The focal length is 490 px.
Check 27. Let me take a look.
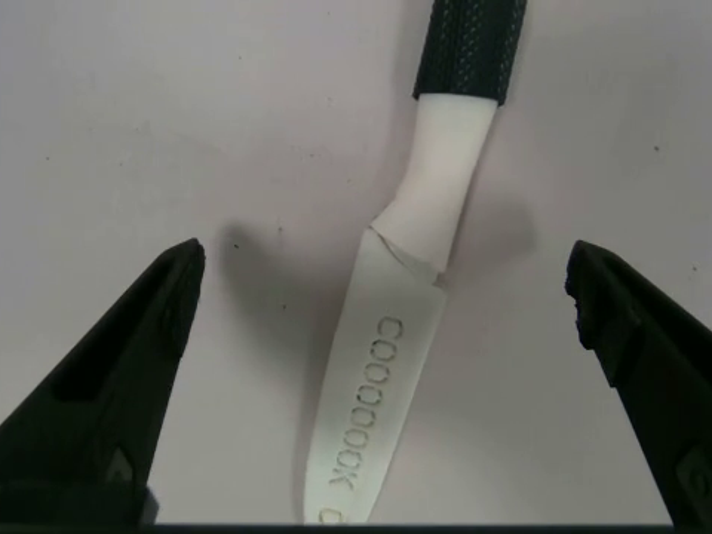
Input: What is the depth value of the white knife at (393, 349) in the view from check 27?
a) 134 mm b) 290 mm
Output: a) 134 mm
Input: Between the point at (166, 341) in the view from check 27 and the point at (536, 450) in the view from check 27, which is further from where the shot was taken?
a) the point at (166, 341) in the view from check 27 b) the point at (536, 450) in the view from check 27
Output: b) the point at (536, 450) in the view from check 27
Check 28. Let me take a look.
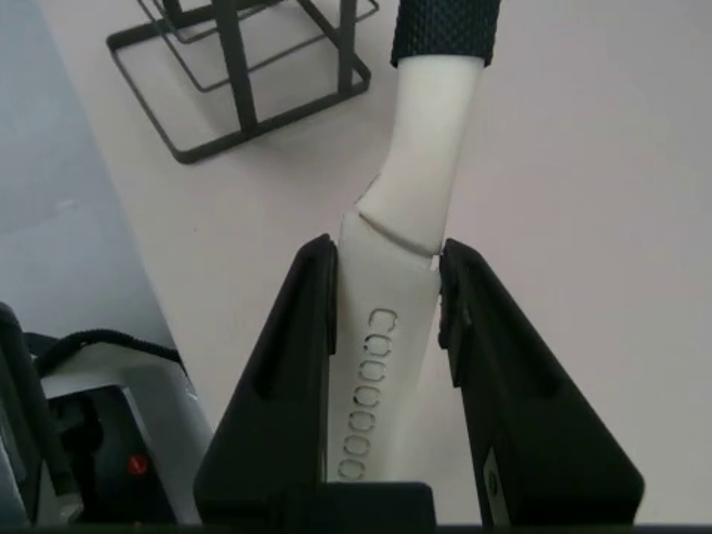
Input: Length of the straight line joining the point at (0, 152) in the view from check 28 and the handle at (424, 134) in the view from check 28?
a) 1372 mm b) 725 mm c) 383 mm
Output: a) 1372 mm
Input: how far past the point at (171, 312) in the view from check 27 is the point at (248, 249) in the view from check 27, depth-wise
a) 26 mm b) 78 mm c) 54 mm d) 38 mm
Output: d) 38 mm
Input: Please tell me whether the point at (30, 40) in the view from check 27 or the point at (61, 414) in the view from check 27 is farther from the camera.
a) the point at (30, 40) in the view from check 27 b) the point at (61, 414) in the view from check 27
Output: a) the point at (30, 40) in the view from check 27
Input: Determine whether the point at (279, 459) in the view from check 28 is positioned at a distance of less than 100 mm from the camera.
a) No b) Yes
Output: b) Yes
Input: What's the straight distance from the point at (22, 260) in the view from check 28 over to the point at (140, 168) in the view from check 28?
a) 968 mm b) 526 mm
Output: a) 968 mm
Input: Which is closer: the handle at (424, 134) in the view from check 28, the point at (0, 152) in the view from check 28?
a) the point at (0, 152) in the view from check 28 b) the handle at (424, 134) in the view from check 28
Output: b) the handle at (424, 134) in the view from check 28
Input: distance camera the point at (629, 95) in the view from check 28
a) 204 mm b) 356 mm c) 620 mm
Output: b) 356 mm
